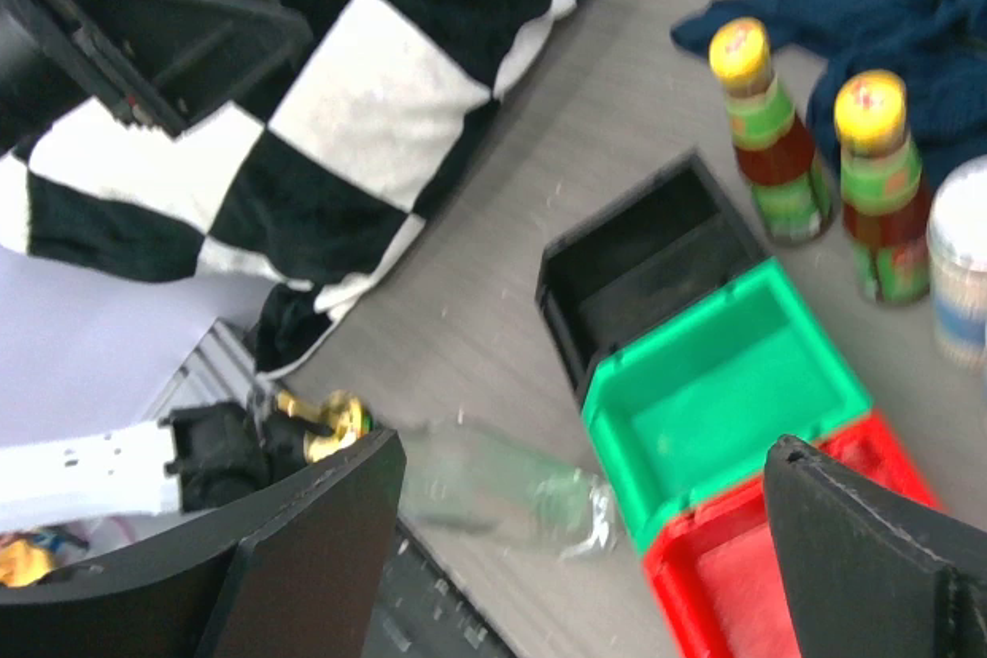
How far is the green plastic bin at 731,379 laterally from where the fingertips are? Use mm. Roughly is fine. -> right by 110 millimeters
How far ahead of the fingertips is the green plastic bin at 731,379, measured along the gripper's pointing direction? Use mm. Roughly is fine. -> 238 millimeters
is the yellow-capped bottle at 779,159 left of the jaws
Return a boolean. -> false
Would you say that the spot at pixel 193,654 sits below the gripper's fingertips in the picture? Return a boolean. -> true
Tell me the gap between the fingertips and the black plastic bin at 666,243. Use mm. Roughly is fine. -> 450 millimeters
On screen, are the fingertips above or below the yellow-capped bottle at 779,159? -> below
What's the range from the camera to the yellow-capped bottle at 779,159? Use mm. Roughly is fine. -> 444 millimeters
